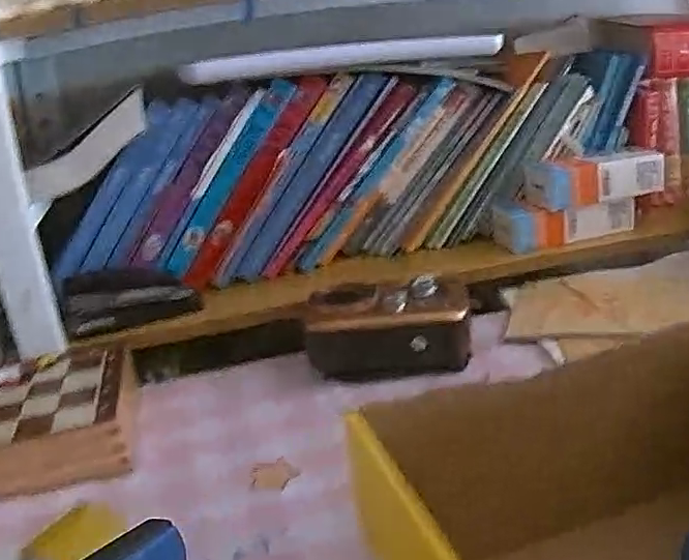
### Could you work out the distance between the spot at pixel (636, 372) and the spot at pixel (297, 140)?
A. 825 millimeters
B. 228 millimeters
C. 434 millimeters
C. 434 millimeters

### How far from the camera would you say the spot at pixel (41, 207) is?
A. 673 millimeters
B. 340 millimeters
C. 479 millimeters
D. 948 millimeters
A. 673 millimeters

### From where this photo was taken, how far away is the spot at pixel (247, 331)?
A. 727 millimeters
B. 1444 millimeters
A. 727 millimeters

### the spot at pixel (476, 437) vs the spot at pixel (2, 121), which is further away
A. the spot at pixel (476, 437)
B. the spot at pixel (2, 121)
B. the spot at pixel (2, 121)

